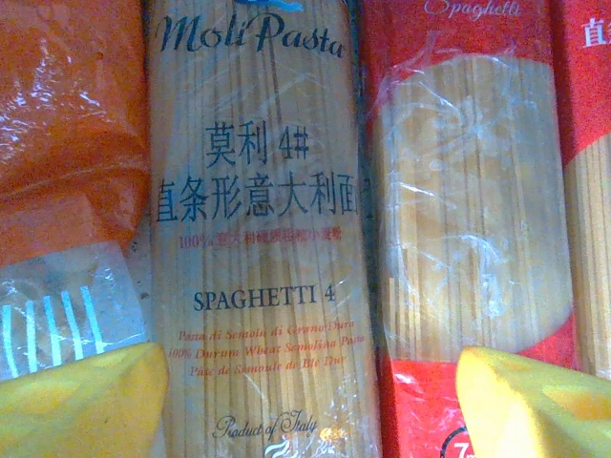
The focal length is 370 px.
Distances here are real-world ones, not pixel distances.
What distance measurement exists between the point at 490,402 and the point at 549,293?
80mm

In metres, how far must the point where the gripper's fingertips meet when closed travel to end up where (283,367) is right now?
0.030

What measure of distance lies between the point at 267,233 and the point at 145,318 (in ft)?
0.179

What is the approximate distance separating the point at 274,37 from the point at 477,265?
0.352 ft

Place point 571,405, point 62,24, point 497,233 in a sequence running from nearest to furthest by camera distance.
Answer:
point 571,405 → point 62,24 → point 497,233

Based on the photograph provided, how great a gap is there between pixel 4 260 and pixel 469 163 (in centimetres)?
15.6

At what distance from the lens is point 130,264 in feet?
0.451

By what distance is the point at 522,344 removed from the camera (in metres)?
0.132

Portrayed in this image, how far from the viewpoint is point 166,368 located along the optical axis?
0.311ft

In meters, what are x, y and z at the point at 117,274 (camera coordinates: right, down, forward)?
(-0.062, 0.015, 0.122)

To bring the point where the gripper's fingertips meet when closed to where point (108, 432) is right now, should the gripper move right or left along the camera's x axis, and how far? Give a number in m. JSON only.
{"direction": "left", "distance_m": 0.038}

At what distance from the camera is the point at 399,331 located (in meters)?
0.133

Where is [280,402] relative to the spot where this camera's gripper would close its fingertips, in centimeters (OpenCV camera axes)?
(-0.9, 2.1, 2.5)

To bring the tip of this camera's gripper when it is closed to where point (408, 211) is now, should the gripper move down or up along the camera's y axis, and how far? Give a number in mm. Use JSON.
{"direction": "up", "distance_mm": 41}

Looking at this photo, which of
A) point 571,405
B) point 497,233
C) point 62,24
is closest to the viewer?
point 571,405

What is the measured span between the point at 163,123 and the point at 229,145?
2.5 cm

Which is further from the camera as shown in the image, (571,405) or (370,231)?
(370,231)

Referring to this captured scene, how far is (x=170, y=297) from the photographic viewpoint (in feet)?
0.399

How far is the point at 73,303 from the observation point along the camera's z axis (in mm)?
116

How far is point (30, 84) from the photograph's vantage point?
10.8 centimetres

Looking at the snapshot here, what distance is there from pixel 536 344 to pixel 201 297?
11.9cm

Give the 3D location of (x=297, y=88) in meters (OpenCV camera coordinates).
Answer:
(-0.003, -0.048, 0.127)

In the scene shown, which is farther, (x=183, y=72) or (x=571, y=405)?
(x=183, y=72)

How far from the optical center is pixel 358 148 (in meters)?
0.149

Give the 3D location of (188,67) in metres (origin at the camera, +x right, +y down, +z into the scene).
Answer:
(-0.039, -0.054, 0.124)

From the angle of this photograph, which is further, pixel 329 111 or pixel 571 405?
pixel 329 111

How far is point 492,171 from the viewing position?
13.6cm
